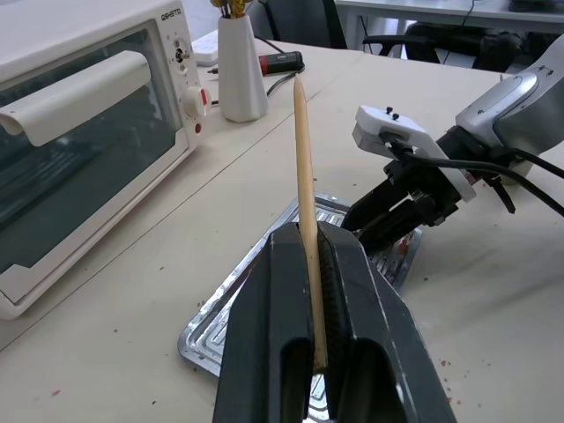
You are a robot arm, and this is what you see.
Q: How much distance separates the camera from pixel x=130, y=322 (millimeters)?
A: Depth: 290 mm.
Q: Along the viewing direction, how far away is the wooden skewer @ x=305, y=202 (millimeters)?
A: Roughly 97 mm.
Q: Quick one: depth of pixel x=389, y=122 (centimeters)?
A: 25.1 cm.
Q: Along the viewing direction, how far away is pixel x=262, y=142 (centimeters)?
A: Pixel x=262, y=142 sits about 50.3 cm away.
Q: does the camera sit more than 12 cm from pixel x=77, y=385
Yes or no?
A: Yes.
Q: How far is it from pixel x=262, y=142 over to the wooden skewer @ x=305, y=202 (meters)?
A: My estimate is 0.419 m.
